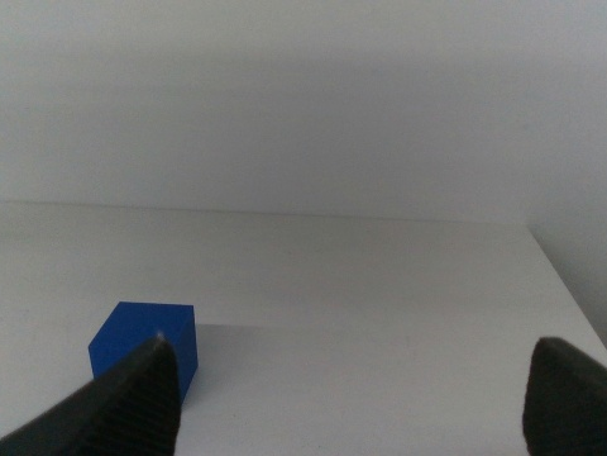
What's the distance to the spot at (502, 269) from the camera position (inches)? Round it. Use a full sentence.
In this image, the depth of the spot at (502, 269) is roughly 22 in.
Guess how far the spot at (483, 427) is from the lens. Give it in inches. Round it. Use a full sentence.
The camera is separated from the spot at (483, 427) by 14 in.
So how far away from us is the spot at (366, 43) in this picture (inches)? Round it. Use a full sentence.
In this image, the depth of the spot at (366, 43) is roughly 23 in.
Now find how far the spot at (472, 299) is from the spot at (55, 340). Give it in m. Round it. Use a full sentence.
The direct distance between the spot at (55, 340) and the spot at (472, 299) works out to 0.35 m.
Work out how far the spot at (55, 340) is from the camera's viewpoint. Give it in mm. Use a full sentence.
In this image, the depth of the spot at (55, 340) is roughly 438 mm.
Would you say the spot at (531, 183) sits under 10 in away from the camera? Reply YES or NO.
NO
